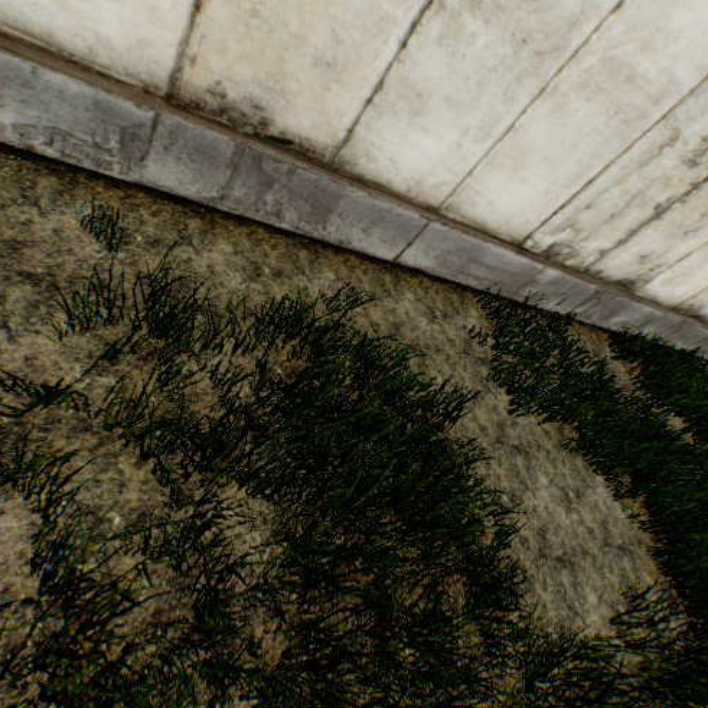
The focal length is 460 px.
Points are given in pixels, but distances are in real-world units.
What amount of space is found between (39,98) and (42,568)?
8.78 feet

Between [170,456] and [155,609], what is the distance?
765 mm

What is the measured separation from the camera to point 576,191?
4412 mm

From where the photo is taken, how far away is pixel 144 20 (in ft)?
8.53

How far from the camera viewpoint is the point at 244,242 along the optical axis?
13.0 feet

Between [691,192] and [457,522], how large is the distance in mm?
4360

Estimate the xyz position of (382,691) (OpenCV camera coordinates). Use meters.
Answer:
(0.16, 1.87, 2.65)

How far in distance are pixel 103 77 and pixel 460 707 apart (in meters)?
4.24

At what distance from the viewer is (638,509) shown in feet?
16.6

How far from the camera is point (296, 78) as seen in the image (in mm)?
3024

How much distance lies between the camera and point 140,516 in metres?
2.46

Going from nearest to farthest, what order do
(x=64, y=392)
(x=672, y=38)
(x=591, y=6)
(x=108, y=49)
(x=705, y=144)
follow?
(x=64, y=392)
(x=108, y=49)
(x=591, y=6)
(x=672, y=38)
(x=705, y=144)

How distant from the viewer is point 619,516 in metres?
4.79

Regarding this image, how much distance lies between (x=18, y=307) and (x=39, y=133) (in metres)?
1.22

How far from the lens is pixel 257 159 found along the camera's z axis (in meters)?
3.44

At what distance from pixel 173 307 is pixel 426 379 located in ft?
7.71

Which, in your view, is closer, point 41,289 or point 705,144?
point 41,289

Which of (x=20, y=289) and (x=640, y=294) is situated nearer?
(x=20, y=289)

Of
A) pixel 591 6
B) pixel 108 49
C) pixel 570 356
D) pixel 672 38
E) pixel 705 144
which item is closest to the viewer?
pixel 108 49

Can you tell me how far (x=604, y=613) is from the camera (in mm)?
3917

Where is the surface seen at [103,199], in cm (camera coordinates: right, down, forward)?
(-185, -115, 340)

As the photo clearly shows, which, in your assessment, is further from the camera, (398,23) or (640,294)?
(640,294)

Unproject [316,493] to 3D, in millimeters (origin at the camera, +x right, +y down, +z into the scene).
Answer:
(-221, 825, 2788)
